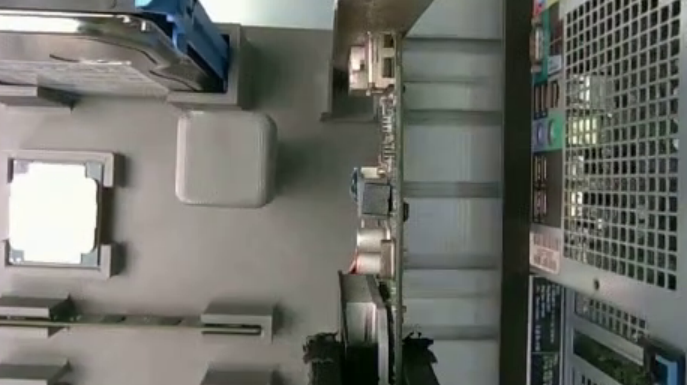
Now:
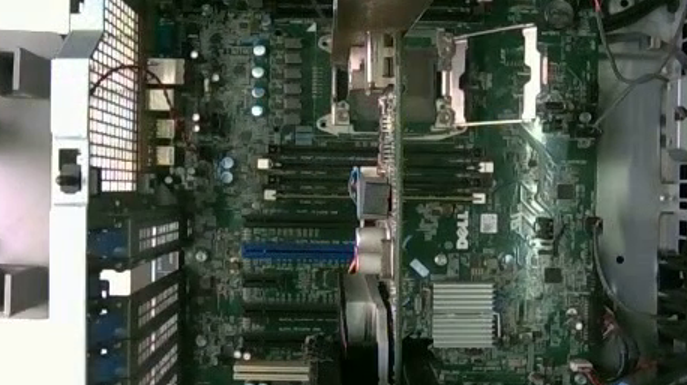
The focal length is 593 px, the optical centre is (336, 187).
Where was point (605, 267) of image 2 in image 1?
out of view
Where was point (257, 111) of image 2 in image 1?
hidden
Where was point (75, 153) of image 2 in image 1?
out of view
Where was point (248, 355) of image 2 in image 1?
out of view
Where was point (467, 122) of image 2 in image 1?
out of view
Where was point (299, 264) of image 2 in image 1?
out of view
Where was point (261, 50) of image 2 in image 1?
hidden
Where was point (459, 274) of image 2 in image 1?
out of view
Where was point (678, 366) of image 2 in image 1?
out of view
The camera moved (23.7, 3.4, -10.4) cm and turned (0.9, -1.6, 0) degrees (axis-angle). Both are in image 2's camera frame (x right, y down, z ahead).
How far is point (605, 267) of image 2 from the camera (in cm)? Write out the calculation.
In image 1: out of view, so can't triangulate
Estimated depth ≈ 41.9 cm
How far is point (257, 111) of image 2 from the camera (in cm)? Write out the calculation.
In image 1: hidden, so can't triangulate
Estimated depth ≈ 40.2 cm
